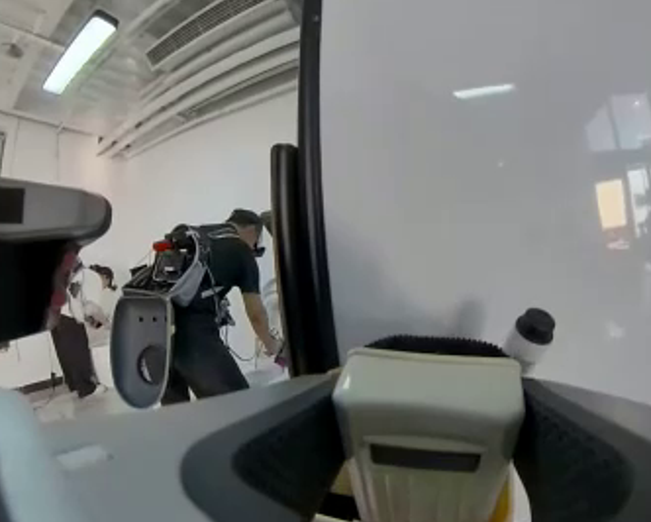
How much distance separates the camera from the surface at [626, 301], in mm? approximately 116 mm
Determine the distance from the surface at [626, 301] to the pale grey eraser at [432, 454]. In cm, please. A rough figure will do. approximately 16 cm
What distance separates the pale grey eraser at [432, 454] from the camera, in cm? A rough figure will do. approximately 7 cm
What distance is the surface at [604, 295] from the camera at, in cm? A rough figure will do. approximately 12 cm
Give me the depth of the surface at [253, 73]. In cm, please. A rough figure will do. approximately 210 cm
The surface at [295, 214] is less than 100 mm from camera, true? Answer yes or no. no
